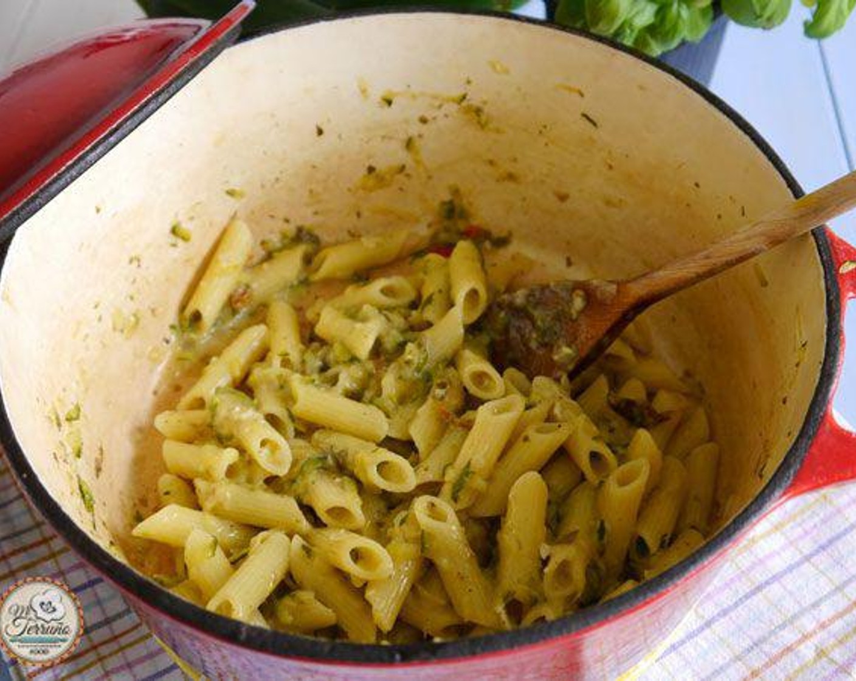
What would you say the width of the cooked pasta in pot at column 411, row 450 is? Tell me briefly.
Best guess: 200 millimetres.

